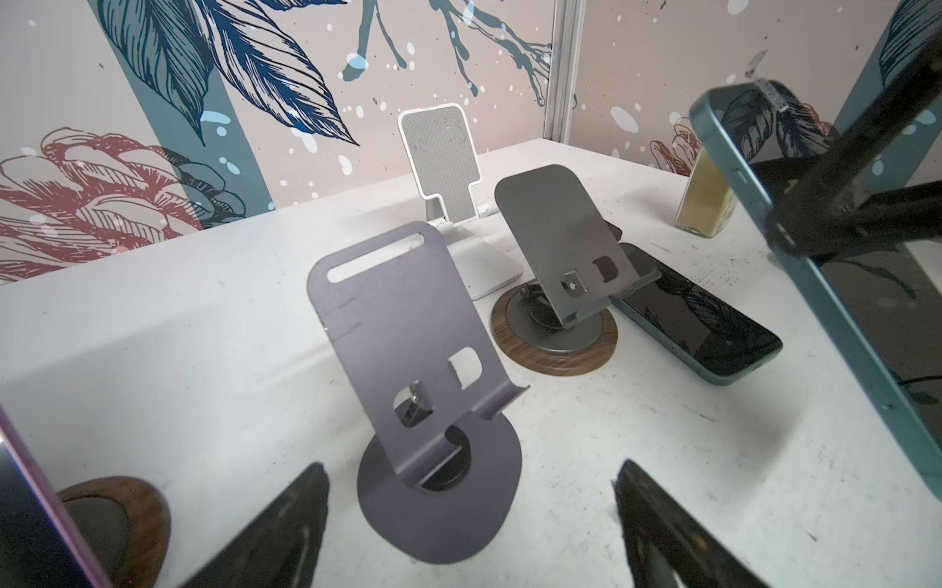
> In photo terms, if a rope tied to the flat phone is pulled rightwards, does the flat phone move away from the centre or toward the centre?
Away from the centre
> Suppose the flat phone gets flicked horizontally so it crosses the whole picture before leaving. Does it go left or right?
Left
